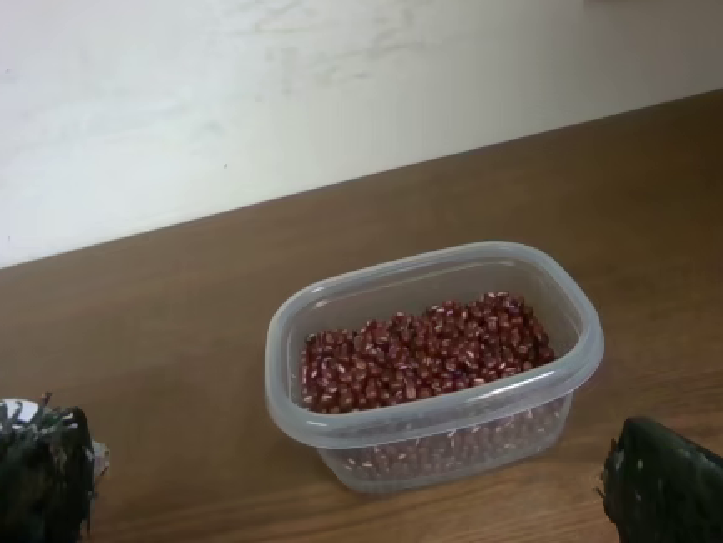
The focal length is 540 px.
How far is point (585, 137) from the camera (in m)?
0.600
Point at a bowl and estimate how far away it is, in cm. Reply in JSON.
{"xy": [431, 441], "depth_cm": 24.7}
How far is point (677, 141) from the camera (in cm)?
54.6
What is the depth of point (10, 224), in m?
0.607
